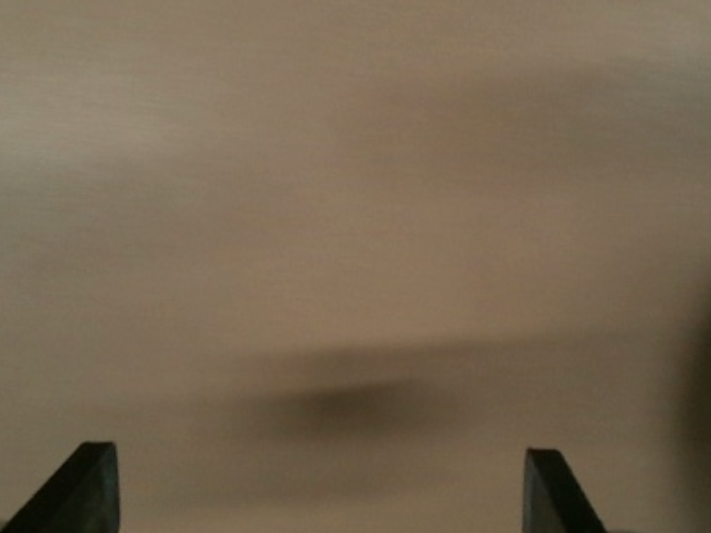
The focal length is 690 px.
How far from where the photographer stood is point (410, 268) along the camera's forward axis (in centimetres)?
20.0

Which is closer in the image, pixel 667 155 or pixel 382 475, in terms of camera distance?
pixel 667 155

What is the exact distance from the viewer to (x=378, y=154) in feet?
0.64

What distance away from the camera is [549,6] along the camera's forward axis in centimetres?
18.3

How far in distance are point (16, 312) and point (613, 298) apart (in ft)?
0.58

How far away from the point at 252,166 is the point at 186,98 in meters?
0.03

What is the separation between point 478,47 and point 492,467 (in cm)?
12.3

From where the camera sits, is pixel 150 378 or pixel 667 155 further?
pixel 150 378

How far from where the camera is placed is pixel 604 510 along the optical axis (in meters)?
0.21

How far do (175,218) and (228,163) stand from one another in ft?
0.07

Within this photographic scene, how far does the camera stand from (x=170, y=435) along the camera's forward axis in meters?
0.21

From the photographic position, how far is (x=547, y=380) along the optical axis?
20.3 cm

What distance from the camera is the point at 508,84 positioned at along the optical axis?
0.19 meters

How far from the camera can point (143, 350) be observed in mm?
210

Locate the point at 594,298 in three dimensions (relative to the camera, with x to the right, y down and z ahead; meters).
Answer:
(0.068, 0.009, 0.198)

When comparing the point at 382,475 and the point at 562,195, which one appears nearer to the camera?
the point at 562,195

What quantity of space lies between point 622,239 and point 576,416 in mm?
54

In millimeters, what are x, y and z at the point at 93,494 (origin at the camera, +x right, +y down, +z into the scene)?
(-52, 45, 141)

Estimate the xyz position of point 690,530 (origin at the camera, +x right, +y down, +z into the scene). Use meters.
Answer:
(0.100, 0.079, 0.209)

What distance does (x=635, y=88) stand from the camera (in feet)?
0.61

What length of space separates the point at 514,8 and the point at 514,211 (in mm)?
56
